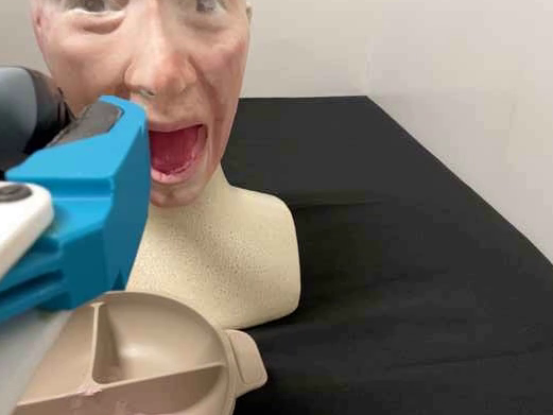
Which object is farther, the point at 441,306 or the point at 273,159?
the point at 273,159

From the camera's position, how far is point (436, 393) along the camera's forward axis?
32.3 centimetres

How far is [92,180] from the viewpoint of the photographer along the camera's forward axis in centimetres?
7.1

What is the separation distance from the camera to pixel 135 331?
34.4cm

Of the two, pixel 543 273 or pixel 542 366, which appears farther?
pixel 543 273

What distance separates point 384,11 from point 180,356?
2.441 ft

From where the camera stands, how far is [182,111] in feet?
0.814

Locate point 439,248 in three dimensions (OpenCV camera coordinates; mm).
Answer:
(170, 43, 471)

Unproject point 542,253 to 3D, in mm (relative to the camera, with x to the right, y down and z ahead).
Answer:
(271, 46, 463)

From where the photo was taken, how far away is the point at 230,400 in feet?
0.861

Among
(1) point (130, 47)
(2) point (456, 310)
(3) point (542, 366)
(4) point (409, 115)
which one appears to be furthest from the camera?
(4) point (409, 115)

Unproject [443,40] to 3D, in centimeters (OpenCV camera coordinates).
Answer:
(23.5, -23.5, 63.8)

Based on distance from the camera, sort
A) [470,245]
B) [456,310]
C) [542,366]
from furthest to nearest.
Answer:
1. [470,245]
2. [456,310]
3. [542,366]

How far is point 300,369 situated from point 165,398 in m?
0.100

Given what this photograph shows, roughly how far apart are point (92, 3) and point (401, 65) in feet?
2.114

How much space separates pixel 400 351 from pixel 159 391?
18.0 centimetres

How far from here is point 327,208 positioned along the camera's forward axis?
547mm

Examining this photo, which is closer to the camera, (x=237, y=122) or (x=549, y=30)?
(x=549, y=30)

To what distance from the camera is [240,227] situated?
15.42 inches

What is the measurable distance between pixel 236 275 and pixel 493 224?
309mm

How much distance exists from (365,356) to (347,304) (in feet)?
0.189

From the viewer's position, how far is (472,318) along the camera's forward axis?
0.384 m

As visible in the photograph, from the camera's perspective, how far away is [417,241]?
483 mm
